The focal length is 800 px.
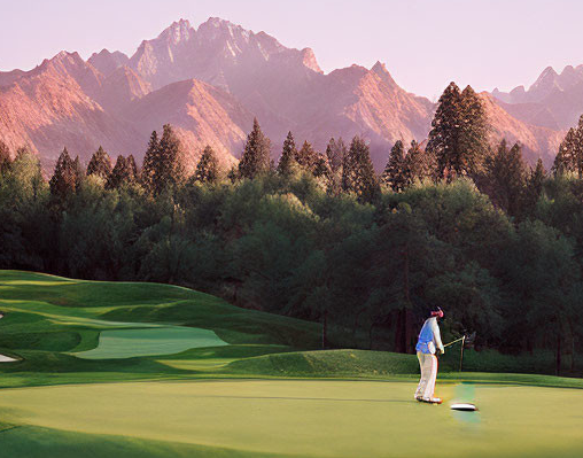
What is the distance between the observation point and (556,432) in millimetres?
12311

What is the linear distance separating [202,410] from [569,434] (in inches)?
260

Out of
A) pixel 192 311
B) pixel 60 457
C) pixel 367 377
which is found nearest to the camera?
pixel 60 457

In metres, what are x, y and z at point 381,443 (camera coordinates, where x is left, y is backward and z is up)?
(-1.31, -11.50, -3.12)

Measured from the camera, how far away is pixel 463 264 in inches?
2049

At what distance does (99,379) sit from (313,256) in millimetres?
36665

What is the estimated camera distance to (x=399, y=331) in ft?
165

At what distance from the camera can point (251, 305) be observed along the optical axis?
255 ft

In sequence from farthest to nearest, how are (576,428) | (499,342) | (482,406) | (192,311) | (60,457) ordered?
(499,342), (192,311), (482,406), (576,428), (60,457)

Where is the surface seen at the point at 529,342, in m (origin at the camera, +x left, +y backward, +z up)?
(-18.26, -59.83, -8.74)

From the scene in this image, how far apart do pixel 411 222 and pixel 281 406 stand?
1322 inches

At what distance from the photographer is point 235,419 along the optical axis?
13.8 m

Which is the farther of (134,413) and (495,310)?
(495,310)

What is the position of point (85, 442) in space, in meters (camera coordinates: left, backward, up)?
(2.70, -10.87, -2.82)

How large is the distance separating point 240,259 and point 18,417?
59.9 meters

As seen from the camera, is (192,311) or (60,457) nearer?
(60,457)

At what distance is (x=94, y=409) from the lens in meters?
15.0

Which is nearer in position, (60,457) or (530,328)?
(60,457)

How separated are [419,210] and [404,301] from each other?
28.6ft

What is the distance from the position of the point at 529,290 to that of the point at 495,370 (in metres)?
6.68

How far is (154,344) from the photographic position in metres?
35.0

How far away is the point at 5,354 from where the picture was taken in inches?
1102

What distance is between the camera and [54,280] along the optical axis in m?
63.6
